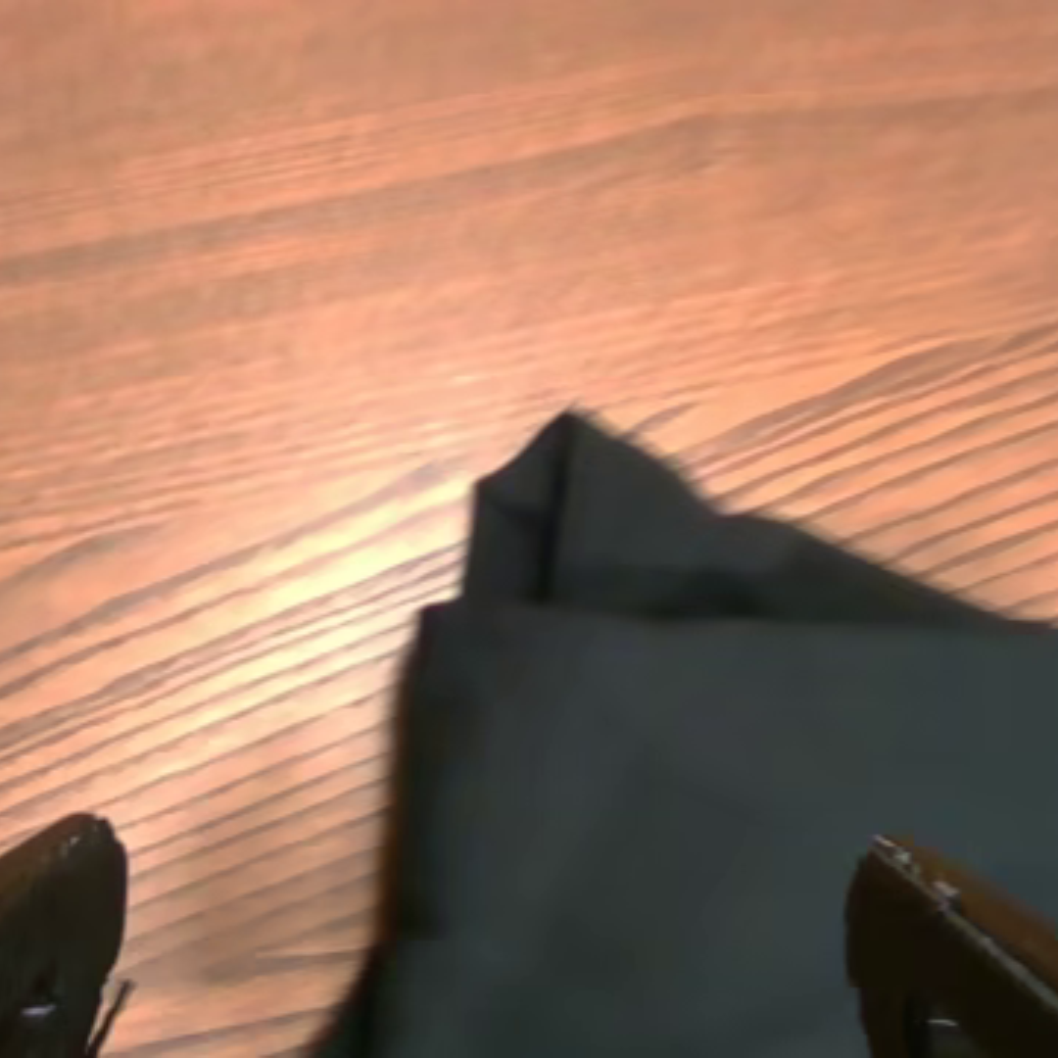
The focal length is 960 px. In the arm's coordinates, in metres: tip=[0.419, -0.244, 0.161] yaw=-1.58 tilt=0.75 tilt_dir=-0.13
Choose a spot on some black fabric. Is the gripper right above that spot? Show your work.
Black fabric: pixel (709, 703)
Going straight down, the gripper lands at: (413, 836)
Error right in the image ~ 0.076 m
Error up in the image ~ 0.035 m
Image right, in the arm's axes = (cos(yaw), sin(yaw)) = (cos(-1.58), sin(-1.58)) = (-0.009, -1.000)
Image up, in the arm's axes = (-sin(yaw), cos(yaw)) = (1.000, -0.009)
Move = error right * image right + error up * image up = 0.076 * (-0.009, -1.000) + 0.035 * (1.000, -0.009) = (0.034, -0.076) m
Goal = tip + move = (0.419, -0.244) + (0.034, -0.076) = (0.453, -0.320) m
Length of the move = sqrt(0.034**2 + (-0.076)**2) = 0.083 m
Lined up (within 0.02 m)? 0.083 >= 0.02, so no
